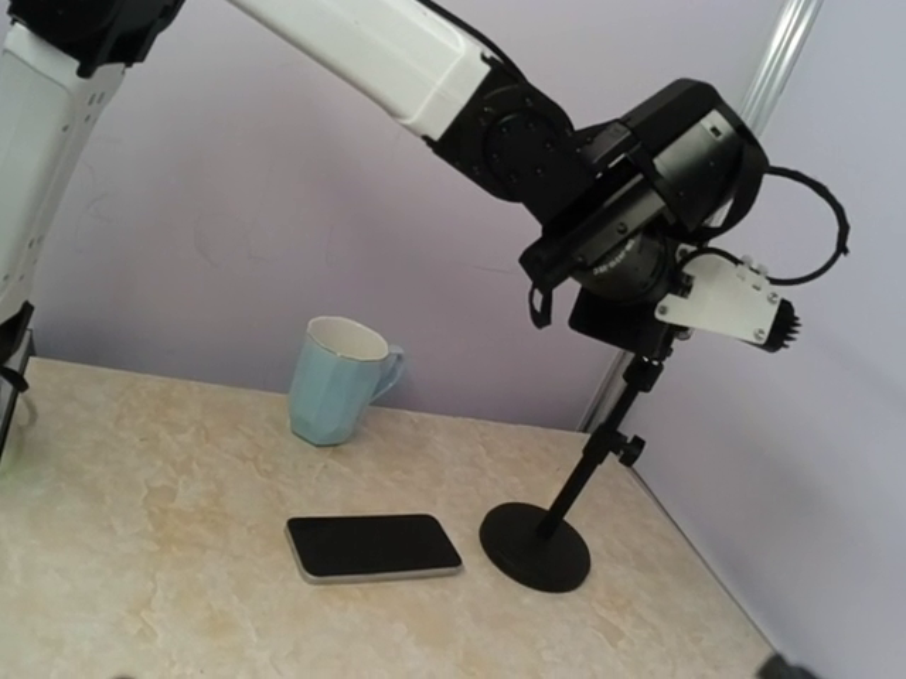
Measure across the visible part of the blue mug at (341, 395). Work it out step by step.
Physical span ≈ 12.4 cm
Opposite edges: (327, 445), (362, 326)
Span in the image = √((362 - 327)² + (445 - 326)²) = 124 px
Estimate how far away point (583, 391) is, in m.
0.988
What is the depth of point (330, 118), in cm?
69.1
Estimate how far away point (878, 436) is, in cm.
64.1
